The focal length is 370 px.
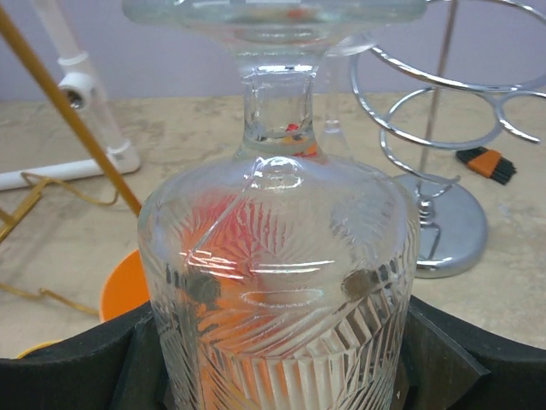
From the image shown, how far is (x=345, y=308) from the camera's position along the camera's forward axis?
0.073 m

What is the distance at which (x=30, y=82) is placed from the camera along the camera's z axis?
0.745 meters

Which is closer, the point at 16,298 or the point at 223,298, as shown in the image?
the point at 223,298

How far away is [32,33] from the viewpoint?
26.11 inches

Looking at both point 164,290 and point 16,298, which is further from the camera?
point 16,298

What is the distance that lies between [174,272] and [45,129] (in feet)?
2.472

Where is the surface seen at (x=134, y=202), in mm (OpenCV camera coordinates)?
(-127, -3, 345)

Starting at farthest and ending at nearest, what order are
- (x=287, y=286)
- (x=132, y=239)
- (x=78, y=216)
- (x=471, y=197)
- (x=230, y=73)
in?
(x=230, y=73), (x=78, y=216), (x=132, y=239), (x=471, y=197), (x=287, y=286)

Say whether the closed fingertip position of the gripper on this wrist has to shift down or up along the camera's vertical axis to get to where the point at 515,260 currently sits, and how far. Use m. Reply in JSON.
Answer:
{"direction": "down", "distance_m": 0.034}

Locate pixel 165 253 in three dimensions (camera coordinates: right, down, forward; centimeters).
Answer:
(-2.2, 1.0, 7.7)

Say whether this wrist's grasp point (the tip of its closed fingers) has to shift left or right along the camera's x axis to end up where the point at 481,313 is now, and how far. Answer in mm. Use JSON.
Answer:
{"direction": "right", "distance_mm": 207}

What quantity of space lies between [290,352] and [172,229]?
0.035 metres

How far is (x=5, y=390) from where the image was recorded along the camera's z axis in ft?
0.155

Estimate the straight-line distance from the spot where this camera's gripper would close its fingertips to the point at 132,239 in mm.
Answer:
394

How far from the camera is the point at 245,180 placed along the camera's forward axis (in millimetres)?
83

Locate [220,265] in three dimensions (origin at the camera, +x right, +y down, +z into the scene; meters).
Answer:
(-0.010, 0.012, 0.072)

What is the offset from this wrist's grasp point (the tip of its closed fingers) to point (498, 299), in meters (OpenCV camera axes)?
(0.230, 0.070, 0.223)

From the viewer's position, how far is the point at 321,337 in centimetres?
7.3

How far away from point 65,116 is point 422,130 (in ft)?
1.553

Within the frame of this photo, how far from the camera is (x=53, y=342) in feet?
1.353

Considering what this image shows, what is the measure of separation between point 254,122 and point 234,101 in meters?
0.615

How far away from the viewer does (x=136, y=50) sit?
0.654m

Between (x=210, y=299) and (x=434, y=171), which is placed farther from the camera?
(x=434, y=171)

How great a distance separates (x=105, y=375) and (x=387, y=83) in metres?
0.639

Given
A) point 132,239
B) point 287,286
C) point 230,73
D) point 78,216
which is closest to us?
point 287,286

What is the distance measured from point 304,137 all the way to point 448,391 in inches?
2.37

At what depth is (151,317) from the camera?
96 mm
